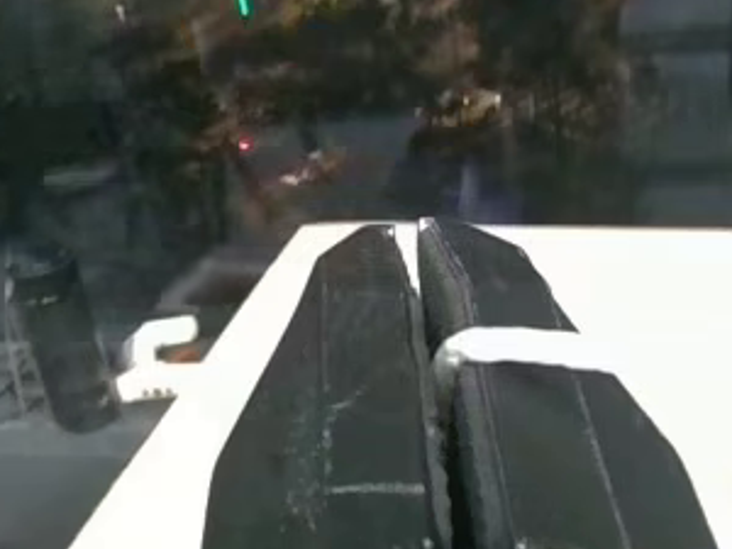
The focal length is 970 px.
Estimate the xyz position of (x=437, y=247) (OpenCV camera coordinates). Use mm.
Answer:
(6, -3, 89)

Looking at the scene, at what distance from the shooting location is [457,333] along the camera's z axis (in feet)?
0.250

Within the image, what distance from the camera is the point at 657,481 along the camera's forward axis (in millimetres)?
67

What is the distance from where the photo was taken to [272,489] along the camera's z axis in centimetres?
6.4

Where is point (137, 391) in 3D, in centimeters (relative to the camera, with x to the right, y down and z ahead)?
(-21.8, 11.1, 92.1)

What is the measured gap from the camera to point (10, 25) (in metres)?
0.878

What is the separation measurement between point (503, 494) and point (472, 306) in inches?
0.72

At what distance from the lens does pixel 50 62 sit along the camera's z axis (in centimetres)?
88.6

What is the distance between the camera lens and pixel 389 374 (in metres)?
0.072

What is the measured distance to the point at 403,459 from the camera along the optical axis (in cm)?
6.5

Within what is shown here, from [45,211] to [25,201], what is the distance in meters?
0.023

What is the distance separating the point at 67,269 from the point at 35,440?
16.9 cm

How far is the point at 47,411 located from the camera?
96.6 centimetres

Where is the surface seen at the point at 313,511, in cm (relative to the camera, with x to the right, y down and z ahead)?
(-0.3, 1.5, 6.2)

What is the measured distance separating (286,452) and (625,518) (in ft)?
0.073

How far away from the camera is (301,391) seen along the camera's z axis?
7.1 cm
